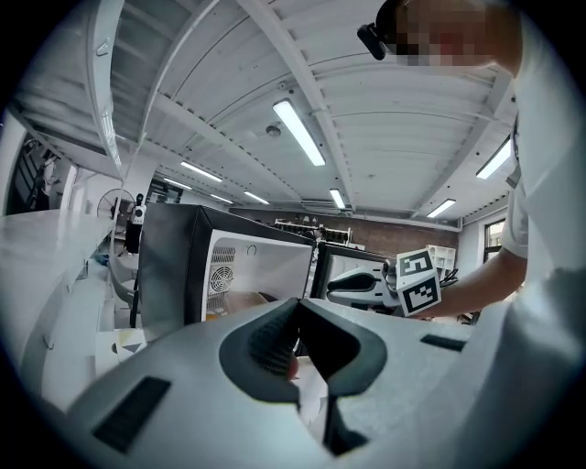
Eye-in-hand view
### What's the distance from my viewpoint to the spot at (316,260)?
48.5 cm

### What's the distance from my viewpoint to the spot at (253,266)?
50.5 cm

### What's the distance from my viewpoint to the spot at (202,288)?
13.4 cm

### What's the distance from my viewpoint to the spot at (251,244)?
49.5 cm

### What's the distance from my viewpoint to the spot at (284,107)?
114.5 cm

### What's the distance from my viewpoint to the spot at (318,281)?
45.1 cm

